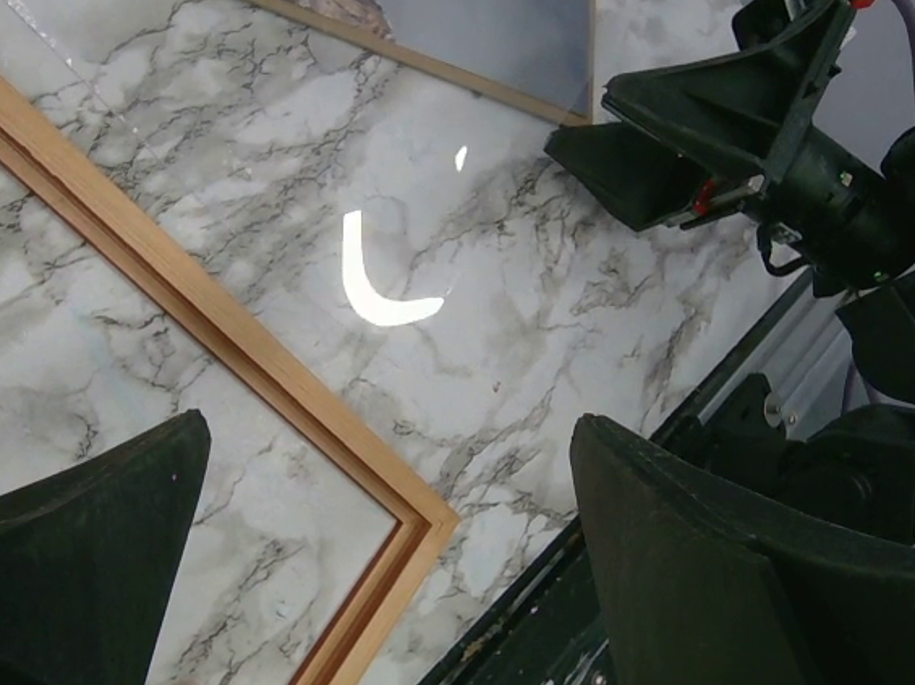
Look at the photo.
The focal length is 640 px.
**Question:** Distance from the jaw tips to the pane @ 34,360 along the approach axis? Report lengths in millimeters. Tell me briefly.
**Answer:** About 76 millimeters, forward only.

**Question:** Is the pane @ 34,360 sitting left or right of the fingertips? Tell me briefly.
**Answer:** Left, judging by the image.

